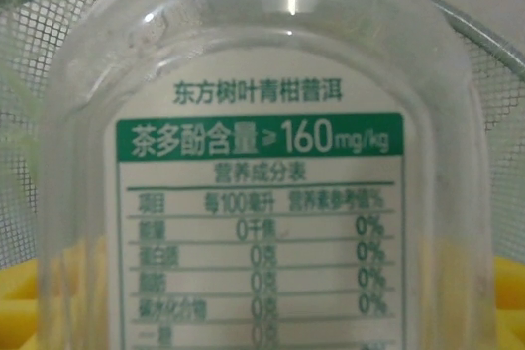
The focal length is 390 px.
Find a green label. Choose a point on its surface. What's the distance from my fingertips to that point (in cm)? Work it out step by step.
Where the fingertips would meet: pixel (280, 251), depth ≈ 9.5 cm
Green label: pixel (332, 134), depth ≈ 5.4 cm
Ahead = object depth - fingertip depth = 5.4 - 9.5 = -4.1 cm
Right of the fingertips ≈ 0.7 cm
Down from the fingertips ≈ -2.9 cm
Total distance = sqrt(ahead^2 + right^2 + down^2) = sqrt((-4.1)^2 + 0.7^2 + (-2.9)^2) = 5.1 cm
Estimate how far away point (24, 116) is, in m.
0.18
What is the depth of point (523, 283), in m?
0.07
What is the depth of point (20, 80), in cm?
16.9
